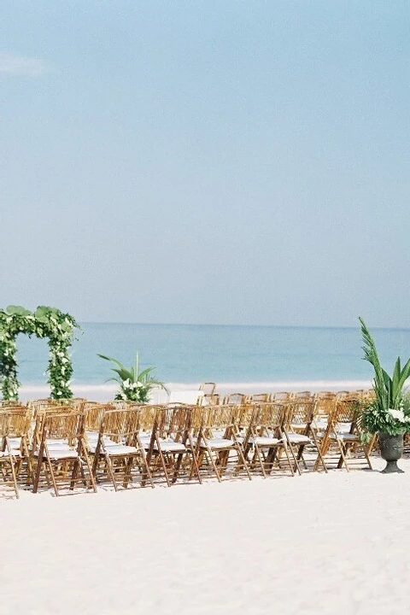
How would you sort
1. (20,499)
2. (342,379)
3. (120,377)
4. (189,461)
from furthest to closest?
1. (342,379)
2. (120,377)
3. (189,461)
4. (20,499)

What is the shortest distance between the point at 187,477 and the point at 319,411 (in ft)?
10.6

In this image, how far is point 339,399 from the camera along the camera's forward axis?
39.1ft

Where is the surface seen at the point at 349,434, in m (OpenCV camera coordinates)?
(1.59, 1.39, 11.93)

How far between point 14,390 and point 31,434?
4.20 m

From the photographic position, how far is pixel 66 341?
15.6 metres

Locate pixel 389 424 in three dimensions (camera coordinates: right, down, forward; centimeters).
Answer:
(195, 124, 1142)

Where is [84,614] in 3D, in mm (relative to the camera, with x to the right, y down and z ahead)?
(-628, 1596, 5641)

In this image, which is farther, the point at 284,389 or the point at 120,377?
the point at 284,389

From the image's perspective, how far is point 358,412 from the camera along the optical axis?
1169cm

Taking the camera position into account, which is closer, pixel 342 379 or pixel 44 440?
pixel 44 440

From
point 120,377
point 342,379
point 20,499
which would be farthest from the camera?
point 342,379

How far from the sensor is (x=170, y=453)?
34.3 feet

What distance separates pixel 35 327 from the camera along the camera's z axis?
15344 millimetres

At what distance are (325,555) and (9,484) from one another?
12.8 ft

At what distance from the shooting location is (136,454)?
32.8ft

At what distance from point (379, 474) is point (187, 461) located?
198 cm

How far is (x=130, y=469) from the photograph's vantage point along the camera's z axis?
1038 cm

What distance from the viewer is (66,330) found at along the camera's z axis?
15602 mm

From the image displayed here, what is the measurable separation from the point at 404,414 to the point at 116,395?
5548mm

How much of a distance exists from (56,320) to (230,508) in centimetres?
716

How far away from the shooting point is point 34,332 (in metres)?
15.4

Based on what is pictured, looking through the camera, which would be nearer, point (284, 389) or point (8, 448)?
point (8, 448)
